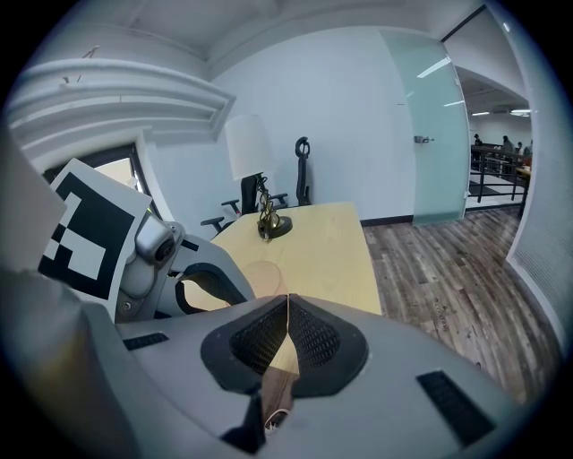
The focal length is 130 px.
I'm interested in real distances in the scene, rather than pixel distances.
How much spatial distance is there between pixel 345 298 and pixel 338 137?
1528 millimetres

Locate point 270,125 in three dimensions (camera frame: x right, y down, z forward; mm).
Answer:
(-194, -1193, 1329)

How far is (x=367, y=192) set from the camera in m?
1.375

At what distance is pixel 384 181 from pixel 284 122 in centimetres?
128.8

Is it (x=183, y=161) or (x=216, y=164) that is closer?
(x=183, y=161)

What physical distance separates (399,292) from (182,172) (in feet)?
7.444

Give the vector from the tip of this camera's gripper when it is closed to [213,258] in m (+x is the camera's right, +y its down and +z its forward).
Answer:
(-0.065, -0.024, 0.013)

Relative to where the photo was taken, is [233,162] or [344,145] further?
[344,145]

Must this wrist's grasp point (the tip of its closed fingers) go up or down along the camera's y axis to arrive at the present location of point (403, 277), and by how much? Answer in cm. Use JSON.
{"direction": "down", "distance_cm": 33.4}

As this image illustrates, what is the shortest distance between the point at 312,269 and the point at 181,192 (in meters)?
1.549

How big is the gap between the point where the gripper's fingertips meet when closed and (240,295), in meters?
0.051

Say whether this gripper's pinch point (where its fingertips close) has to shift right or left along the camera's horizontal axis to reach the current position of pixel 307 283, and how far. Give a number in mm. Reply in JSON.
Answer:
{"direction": "right", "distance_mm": 46}

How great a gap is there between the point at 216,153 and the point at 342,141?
162.3cm

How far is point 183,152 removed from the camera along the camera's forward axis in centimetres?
119.0

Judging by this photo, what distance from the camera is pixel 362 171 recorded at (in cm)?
129.5

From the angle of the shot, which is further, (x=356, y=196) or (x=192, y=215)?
(x=356, y=196)

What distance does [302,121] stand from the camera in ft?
4.027

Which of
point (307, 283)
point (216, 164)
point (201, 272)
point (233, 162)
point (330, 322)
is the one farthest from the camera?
point (216, 164)

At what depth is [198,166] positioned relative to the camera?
1.374 meters

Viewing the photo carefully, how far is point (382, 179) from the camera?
1.255 metres

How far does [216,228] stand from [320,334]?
1.323m

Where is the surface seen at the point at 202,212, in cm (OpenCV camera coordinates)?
(-99.8, -19.4, 143.1)

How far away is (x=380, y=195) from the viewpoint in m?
1.342

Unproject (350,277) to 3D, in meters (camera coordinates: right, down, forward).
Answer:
(0.120, 0.093, 0.236)

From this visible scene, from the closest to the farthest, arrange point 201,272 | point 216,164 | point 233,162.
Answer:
point 201,272 → point 233,162 → point 216,164

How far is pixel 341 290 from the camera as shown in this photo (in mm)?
218

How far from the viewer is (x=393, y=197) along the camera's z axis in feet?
4.245
